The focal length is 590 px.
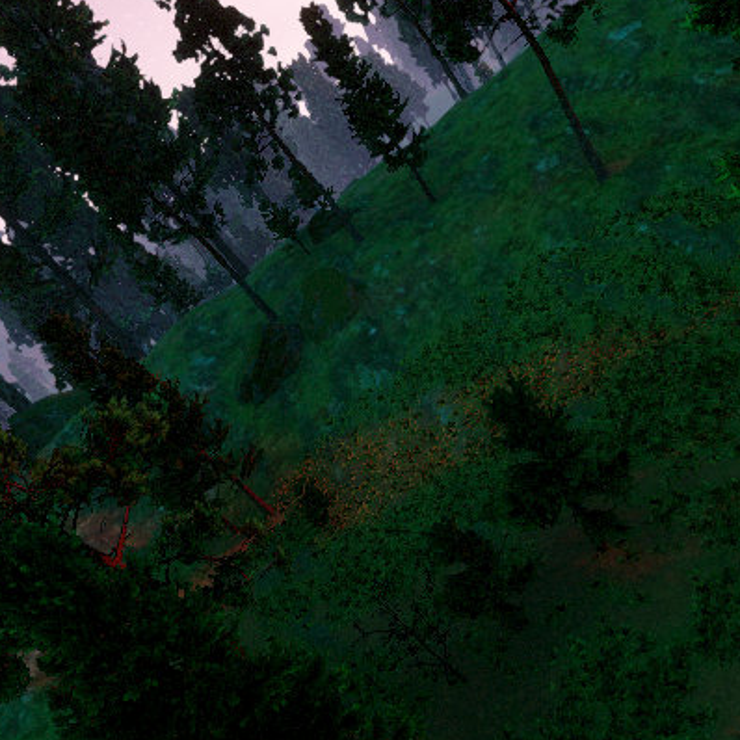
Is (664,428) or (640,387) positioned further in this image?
(640,387)

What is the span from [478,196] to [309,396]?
2062 centimetres

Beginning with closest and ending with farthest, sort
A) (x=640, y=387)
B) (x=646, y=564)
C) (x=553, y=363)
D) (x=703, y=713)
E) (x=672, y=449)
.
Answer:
(x=703, y=713) < (x=646, y=564) < (x=672, y=449) < (x=640, y=387) < (x=553, y=363)

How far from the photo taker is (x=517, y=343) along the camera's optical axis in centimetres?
3542

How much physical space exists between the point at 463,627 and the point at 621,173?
30046 mm

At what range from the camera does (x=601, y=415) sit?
2882 centimetres

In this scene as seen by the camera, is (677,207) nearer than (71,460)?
No

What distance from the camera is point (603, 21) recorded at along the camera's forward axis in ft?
162

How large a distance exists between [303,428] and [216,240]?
35.7 meters

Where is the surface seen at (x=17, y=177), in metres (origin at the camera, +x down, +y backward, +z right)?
(-20.80, -71.29, -38.02)

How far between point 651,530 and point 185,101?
80438mm

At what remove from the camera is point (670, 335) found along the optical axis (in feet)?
95.6

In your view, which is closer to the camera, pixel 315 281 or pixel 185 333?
pixel 315 281

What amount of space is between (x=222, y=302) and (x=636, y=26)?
45.0 m

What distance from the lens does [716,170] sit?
3359 cm

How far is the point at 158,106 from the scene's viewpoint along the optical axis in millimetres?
67080

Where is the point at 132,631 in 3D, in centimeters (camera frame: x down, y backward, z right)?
(454, -1054, -403)

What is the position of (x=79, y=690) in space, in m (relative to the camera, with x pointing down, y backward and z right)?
(5.47, -10.39, -4.87)

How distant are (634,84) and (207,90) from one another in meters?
31.2

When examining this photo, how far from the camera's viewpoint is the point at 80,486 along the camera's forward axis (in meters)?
17.1

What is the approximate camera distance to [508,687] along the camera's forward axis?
66.6ft

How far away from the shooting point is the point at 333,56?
45.3 m

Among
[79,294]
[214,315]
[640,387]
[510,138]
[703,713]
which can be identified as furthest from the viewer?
[79,294]
